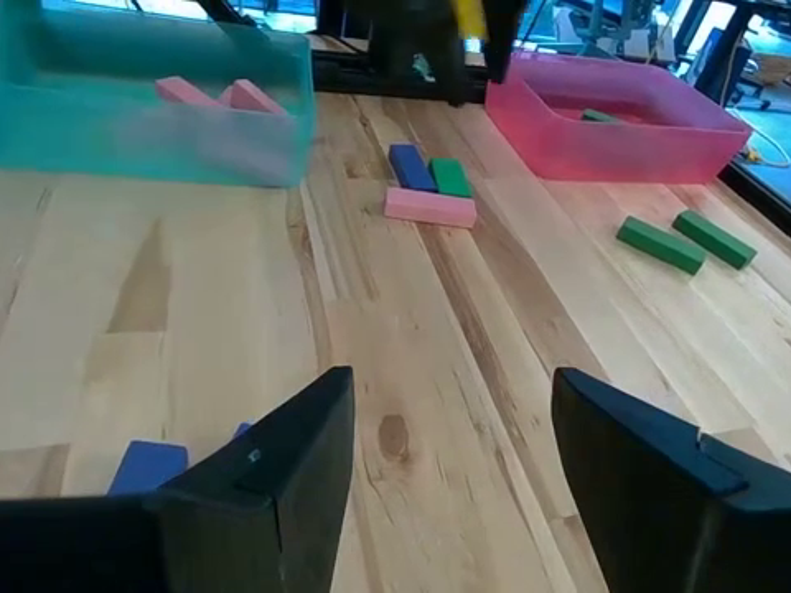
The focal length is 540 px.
If the image is turned a quarter turn counterclockwise, does the green block seen at <663, 246> end up higher or lower than the pink block seen at <411, 205>? -> higher
Is it false that the green block seen at <663, 246> sits right of the photo's centre? -> no
